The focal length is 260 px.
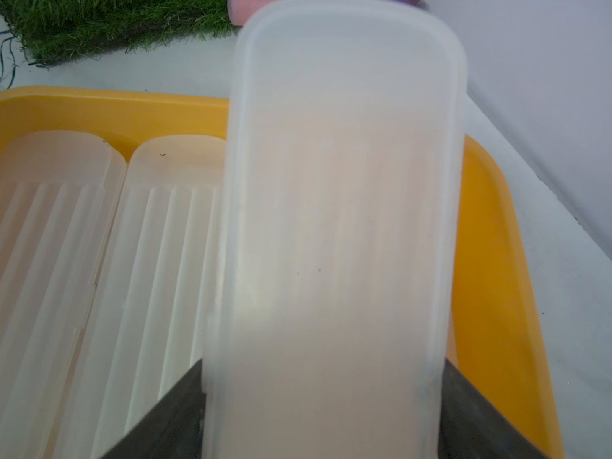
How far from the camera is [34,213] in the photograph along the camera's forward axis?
0.572 ft

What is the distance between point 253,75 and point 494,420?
0.11m

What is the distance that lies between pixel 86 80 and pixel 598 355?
1.684 ft

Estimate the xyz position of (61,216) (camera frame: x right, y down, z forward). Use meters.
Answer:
(-0.161, -0.008, 0.176)

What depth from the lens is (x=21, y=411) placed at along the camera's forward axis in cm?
15.2

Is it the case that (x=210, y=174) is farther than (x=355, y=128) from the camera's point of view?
Yes

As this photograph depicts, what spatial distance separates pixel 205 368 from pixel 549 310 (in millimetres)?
263

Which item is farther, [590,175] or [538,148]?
[538,148]

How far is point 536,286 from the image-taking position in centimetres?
21.1

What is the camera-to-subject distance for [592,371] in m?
0.19

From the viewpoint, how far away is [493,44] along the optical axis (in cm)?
25.6

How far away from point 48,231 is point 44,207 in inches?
0.65

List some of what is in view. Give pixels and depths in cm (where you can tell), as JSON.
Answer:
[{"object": "tray", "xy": [491, 239], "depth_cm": 16.5}, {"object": "held case", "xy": [343, 217]}]

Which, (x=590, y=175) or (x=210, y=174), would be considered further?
(x=590, y=175)

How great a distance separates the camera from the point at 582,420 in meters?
0.18

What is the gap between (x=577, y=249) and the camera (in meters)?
0.22

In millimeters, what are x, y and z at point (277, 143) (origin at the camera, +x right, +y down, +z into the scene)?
(-9, -26, 82)

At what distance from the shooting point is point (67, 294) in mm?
171
